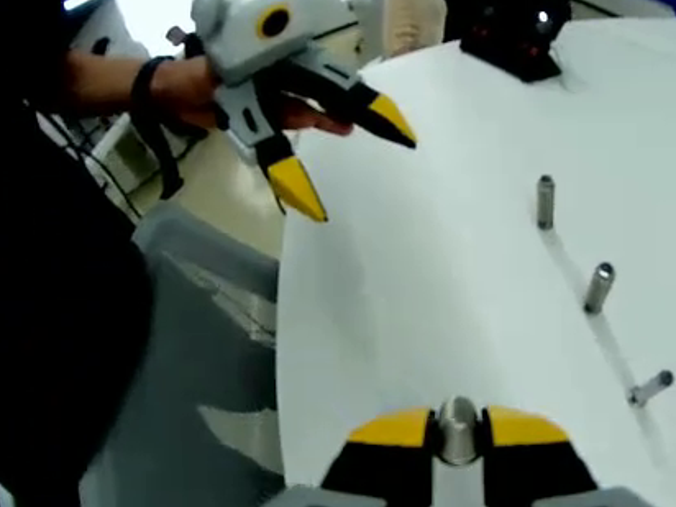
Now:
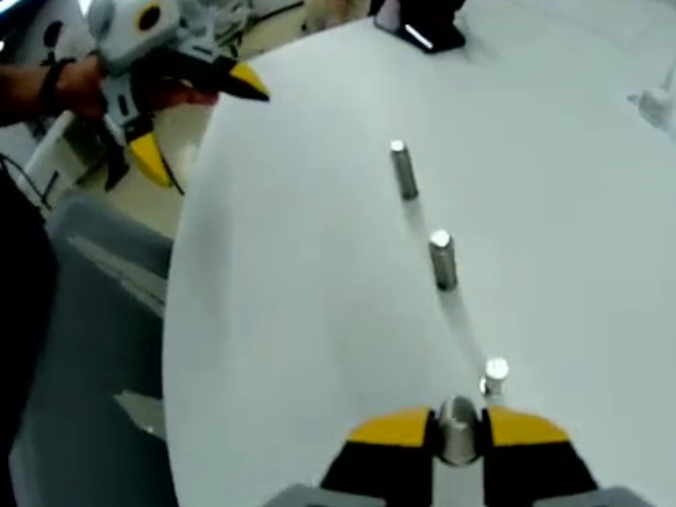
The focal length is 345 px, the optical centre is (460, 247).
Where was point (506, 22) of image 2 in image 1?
[590, 49]
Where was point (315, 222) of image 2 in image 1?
[452, 248]
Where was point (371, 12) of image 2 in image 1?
[447, 37]
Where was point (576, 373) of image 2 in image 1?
out of view
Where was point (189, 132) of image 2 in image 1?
hidden
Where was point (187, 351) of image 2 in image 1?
[311, 376]
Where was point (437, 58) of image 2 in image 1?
[533, 86]
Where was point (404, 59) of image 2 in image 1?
[502, 87]
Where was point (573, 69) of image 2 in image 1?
[662, 102]
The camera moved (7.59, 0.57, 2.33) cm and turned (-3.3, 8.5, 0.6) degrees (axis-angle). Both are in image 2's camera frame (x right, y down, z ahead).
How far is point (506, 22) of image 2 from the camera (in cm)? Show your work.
Same point in image 1: (590, 49)
Lens distortion: too large to triangulate
Depth by eye ≈ 52.6 cm
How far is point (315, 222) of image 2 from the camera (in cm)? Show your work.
Same point in image 1: (452, 248)
Lens distortion: too large to triangulate
Depth by eye ≈ 29.3 cm
